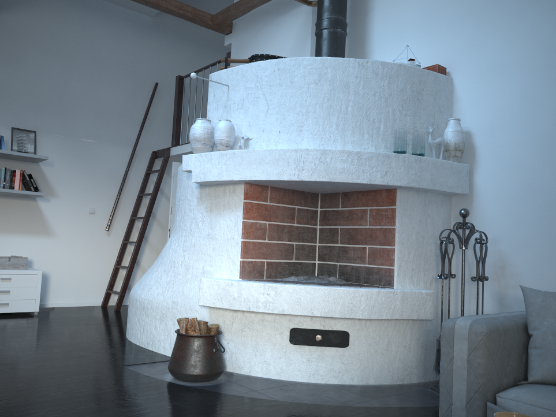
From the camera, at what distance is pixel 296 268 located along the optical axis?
13.4 ft

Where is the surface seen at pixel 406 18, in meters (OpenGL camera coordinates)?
(1.12, 1.65, -4.45)

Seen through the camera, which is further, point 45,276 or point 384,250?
point 45,276

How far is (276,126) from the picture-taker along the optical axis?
377cm

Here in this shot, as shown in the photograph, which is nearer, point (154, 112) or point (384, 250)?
point (384, 250)

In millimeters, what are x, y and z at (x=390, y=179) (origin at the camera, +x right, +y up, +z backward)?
(773, 197, -3538)

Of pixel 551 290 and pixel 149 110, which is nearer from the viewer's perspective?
pixel 551 290

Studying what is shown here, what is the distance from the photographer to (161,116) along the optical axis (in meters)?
7.68

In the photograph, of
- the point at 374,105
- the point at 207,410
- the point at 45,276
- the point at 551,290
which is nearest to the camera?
the point at 207,410

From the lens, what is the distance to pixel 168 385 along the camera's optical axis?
10.6 feet

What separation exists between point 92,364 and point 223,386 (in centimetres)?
105

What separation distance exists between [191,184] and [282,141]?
3.12 feet

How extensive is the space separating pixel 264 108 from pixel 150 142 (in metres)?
4.14

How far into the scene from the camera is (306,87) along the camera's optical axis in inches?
147

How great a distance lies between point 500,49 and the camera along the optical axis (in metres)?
3.77

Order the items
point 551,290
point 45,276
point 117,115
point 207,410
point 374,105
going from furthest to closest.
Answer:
point 117,115, point 45,276, point 374,105, point 551,290, point 207,410

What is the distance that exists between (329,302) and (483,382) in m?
1.26

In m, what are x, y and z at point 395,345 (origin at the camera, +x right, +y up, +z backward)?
(0.82, -0.96, -3.60)

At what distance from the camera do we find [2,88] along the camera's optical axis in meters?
6.28

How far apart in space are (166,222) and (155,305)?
11.5 feet

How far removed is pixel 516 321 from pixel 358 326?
1.19 meters

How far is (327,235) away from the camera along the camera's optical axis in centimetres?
417

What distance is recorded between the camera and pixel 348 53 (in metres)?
4.94
